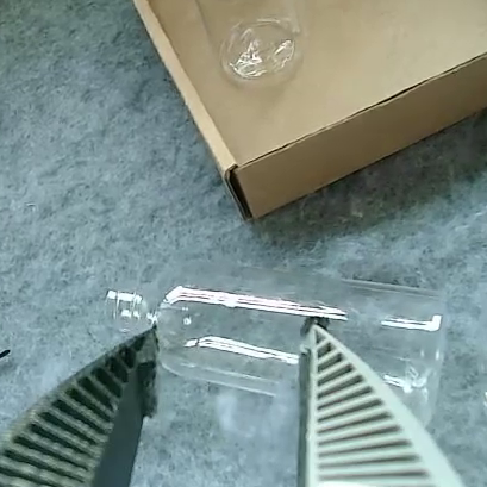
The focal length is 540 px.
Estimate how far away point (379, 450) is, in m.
0.089
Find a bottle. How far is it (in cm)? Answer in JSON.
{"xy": [228, 320], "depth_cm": 19.0}
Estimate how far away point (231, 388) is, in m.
0.198
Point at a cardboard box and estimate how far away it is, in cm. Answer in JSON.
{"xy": [407, 57], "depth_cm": 21.9}
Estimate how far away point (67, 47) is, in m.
0.284
